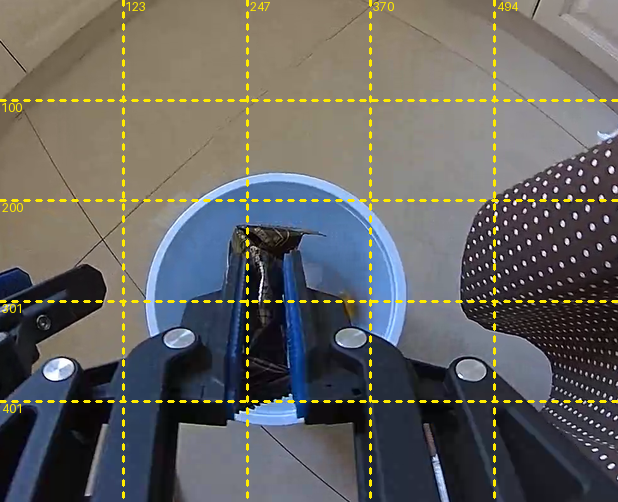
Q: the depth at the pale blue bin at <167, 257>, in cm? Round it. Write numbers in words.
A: thirty-seven centimetres
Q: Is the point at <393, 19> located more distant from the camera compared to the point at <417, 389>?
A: yep
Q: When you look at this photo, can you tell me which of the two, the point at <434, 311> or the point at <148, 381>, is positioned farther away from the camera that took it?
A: the point at <434, 311>
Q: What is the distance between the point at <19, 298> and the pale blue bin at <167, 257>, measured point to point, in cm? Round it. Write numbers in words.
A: twenty-seven centimetres
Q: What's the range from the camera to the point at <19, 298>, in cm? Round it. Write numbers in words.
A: ten centimetres
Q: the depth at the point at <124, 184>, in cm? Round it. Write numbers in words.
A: sixty-eight centimetres
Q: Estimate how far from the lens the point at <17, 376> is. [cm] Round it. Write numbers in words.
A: seven centimetres
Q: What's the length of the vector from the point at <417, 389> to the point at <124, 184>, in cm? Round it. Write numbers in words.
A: seventy-three centimetres
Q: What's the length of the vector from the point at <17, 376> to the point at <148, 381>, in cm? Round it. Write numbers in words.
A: four centimetres
